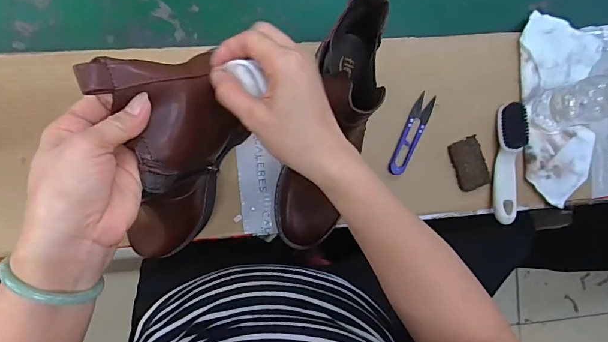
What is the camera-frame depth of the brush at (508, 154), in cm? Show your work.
Opposite edges: (514, 101), (506, 225)
Real size across the view ~ 17.0 cm
Size in the image = sqrt((514 - 506)**2 + (225 - 101)**2) = 124 px
Focal length ~ 400 px
Depth = focal length * real size / size in the image = 400 * 17.0 / 124 = 54.8 cm
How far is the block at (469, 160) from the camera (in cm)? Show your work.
Opposite edges: (460, 139), (477, 188)
Real size across the view ~ 7.1 cm
Size in the image = sqrt((477 - 460)**2 + (188 - 139)**2) = 52 px
Depth = focal length * real size / size in the image = 400 * 7.1 / 52 = 54.6 cm
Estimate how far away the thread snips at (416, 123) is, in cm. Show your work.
Opposite edges: (425, 93), (389, 172)
Real size across the view ~ 12.0 cm
Size in the image = sqrt((425 - 389)**2 + (172 - 93)**2) = 87 px
Depth = focal length * real size / size in the image = 400 * 12.0 / 87 = 55.2 cm
